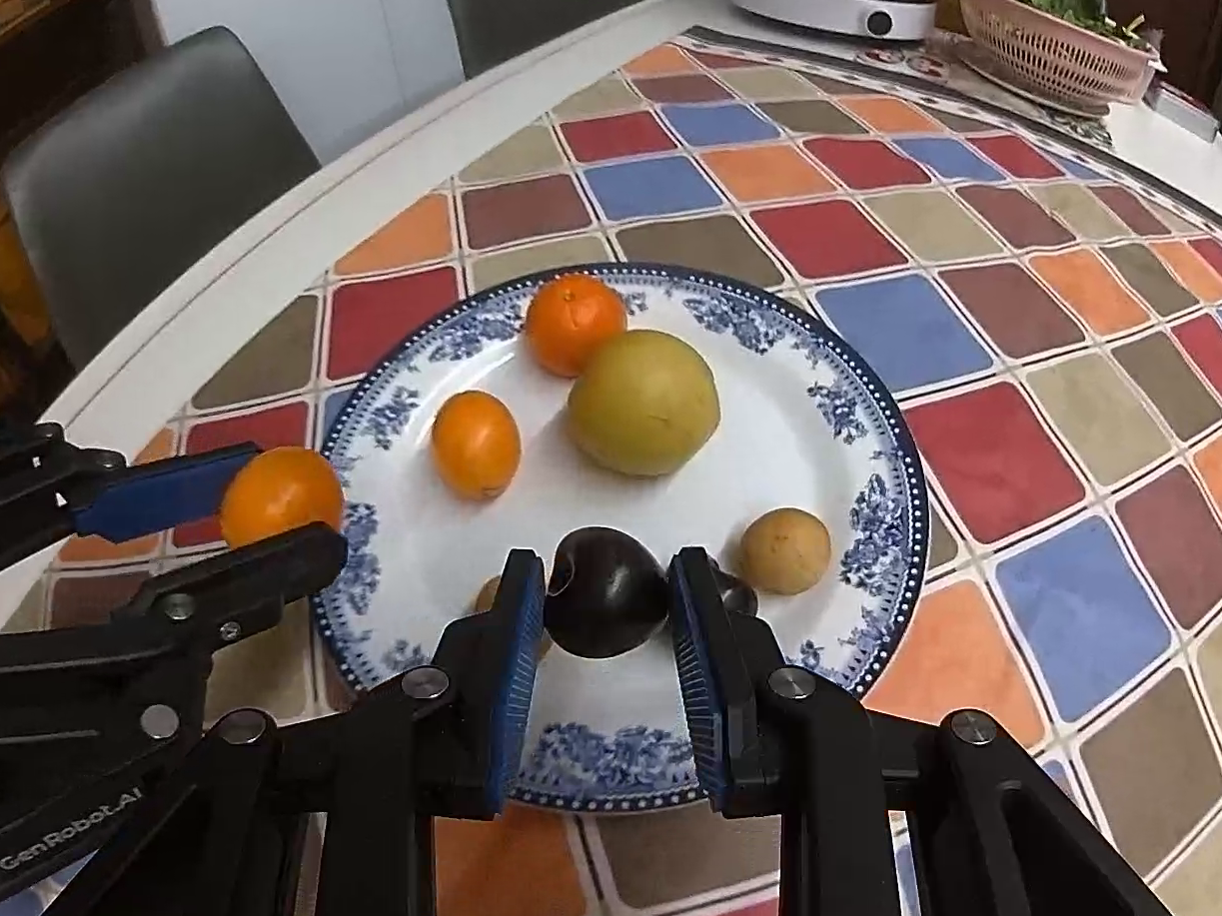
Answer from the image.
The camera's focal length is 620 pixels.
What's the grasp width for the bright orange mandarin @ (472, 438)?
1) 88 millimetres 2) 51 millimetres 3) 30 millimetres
3) 30 millimetres
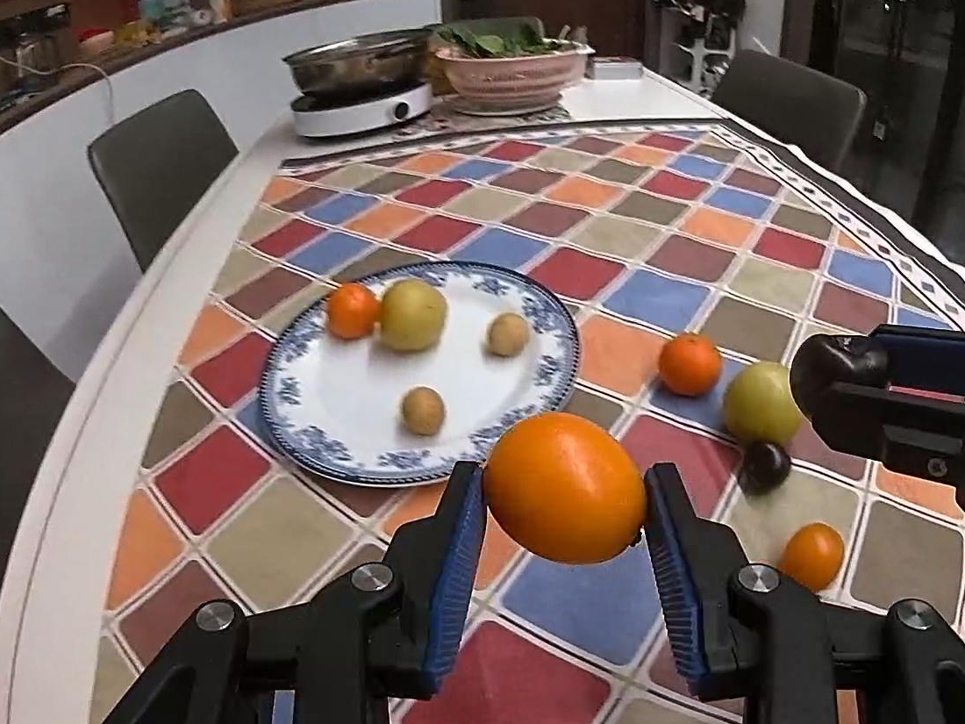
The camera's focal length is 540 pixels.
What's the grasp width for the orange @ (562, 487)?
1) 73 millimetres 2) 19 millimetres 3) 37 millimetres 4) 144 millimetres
3) 37 millimetres
